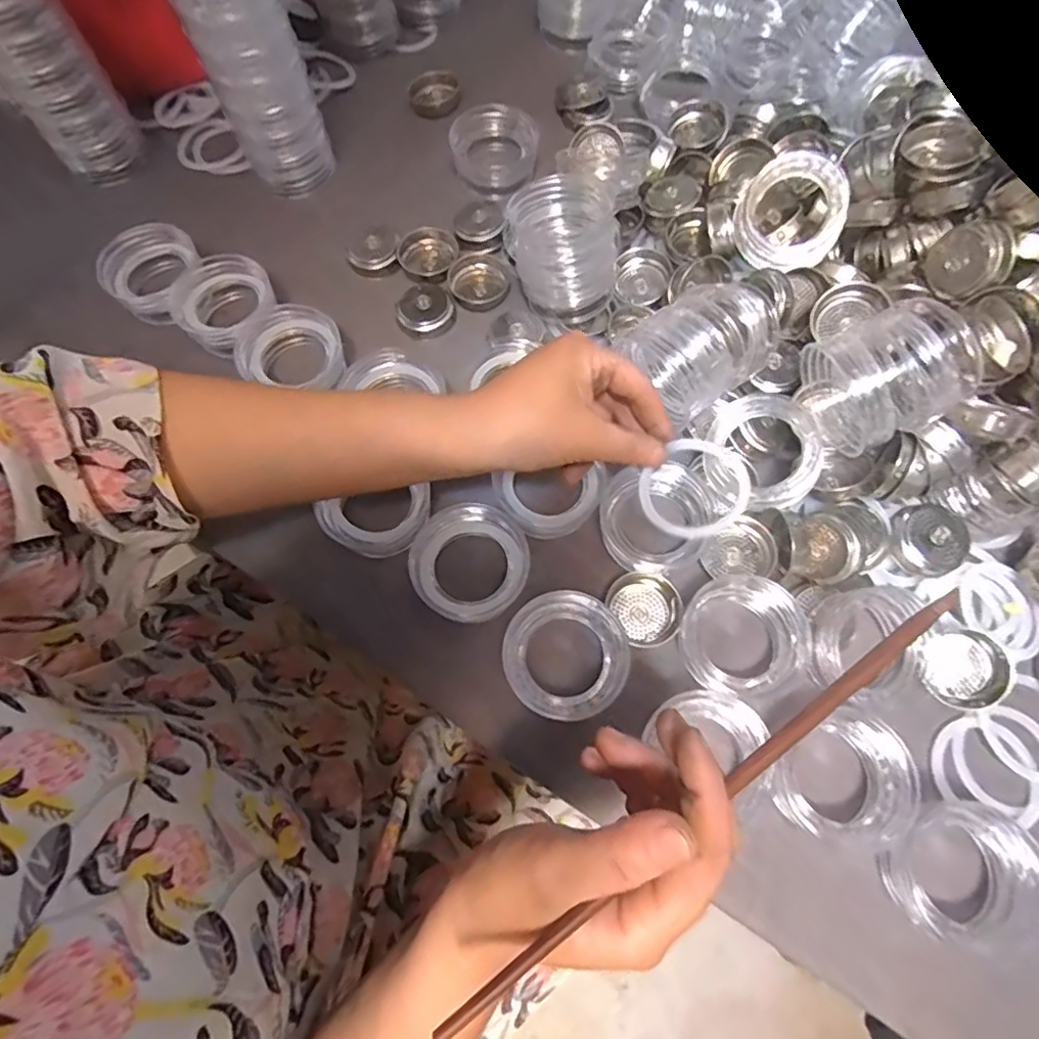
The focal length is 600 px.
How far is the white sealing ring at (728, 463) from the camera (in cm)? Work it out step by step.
Edges: (637, 489), (751, 489)
Physical size ~ 6.2 cm
Size in pixels = 751 - 637 = 114 px
Depth = focal length * physical size / size in pixels = 600 * 6.2 / 114 = 32.6 cm
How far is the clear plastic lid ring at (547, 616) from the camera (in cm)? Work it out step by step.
Edges: (567, 589), (567, 722)
Physical size ~ 7.5 cm
Size in pixels = 722 - 589 = 133 px
Depth = focal length * physical size / size in pixels = 600 * 7.5 / 133 = 33.8 cm
